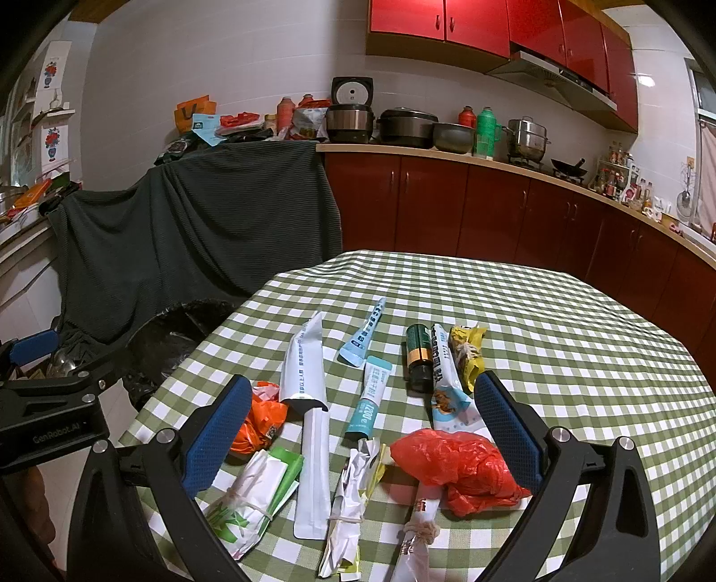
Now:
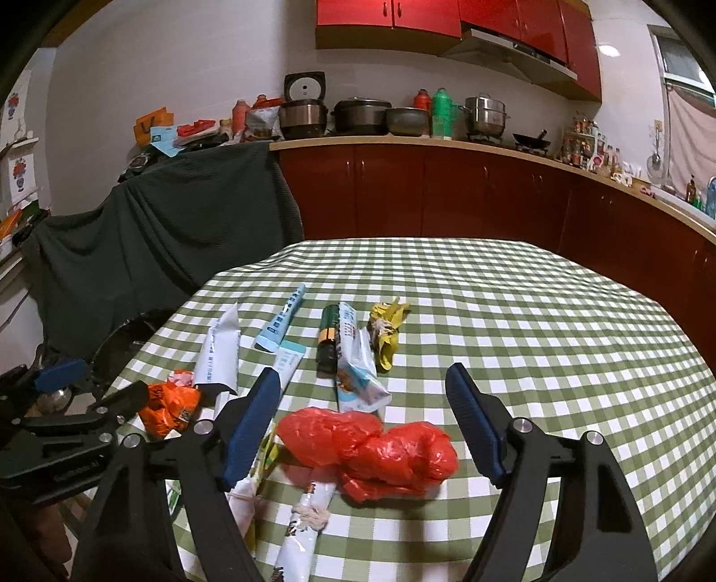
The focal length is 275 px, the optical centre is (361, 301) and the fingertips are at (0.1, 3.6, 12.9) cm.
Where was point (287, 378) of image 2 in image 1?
[380, 395]
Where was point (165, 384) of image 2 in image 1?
[253, 398]
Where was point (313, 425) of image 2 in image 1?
[440, 447]
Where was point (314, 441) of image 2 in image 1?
[444, 462]
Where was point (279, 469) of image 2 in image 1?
[381, 489]
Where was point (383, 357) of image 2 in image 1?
[469, 380]
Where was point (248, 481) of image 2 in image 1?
[357, 504]
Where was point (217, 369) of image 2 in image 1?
[308, 383]
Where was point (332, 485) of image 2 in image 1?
[438, 501]
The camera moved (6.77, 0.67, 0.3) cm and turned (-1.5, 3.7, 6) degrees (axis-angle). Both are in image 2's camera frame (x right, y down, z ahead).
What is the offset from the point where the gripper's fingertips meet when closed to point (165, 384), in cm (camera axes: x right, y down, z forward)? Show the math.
Match in image 1: (253, 398)
Lens distortion: too large to triangulate
Depth by eye ≈ 15.5 cm
Right of the camera ≈ -14.2 cm
Down from the camera ≈ 6.0 cm
From the fingertips = (right, down, depth) − fingertips = (-14.2, 6.0, 15.5) − (0.1, 3.6, 12.9) = (-14.3, 2.4, 2.6) cm
Between the fingers? no
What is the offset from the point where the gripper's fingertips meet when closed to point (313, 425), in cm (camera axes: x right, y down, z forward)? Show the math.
Match in image 1: (440, 447)
Lens distortion: too large to triangulate
Depth by eye ≈ 13.1 cm
Right of the camera ≈ -2.5 cm
Down from the camera ≈ 6.5 cm
From the fingertips = (right, down, depth) − fingertips = (-2.5, 6.5, 13.1) − (0.1, 3.6, 12.9) = (-2.6, 2.9, 0.2) cm
Between the fingers? no
